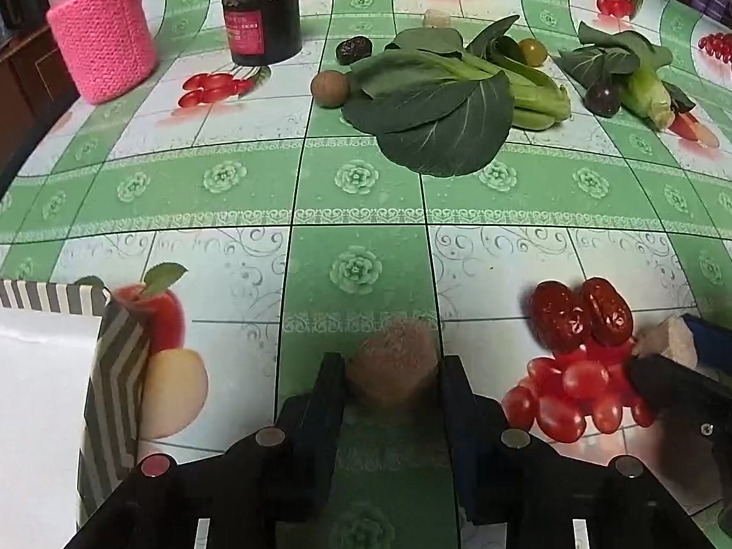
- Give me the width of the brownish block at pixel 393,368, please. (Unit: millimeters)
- The brownish block at pixel 393,368: about 26 millimeters.
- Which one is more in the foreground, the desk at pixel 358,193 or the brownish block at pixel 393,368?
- I'd say the brownish block.
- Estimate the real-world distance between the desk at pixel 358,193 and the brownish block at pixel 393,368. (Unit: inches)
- 3.5 inches or so.
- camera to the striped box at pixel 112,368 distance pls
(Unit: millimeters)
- The depth is 95 millimeters.
